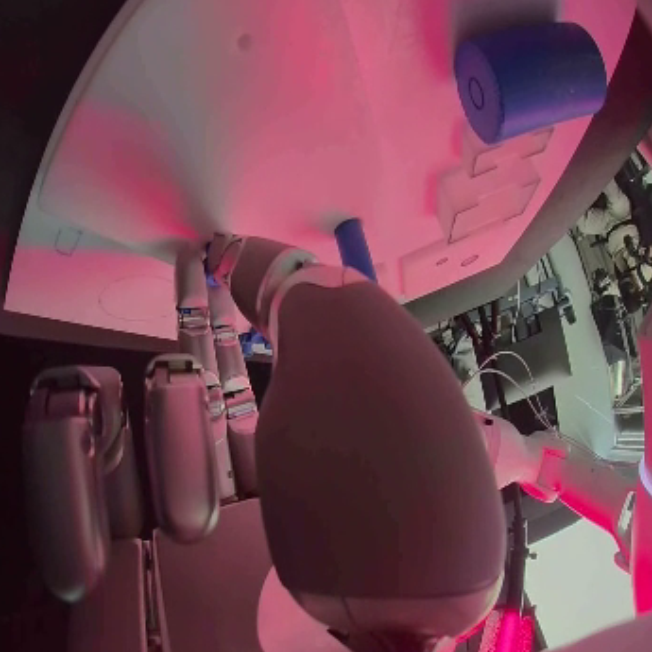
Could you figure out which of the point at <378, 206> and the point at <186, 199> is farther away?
the point at <378, 206>
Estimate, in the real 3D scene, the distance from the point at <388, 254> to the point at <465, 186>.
0.09 meters
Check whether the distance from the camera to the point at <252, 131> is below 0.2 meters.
yep
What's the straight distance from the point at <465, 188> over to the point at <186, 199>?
0.15 meters
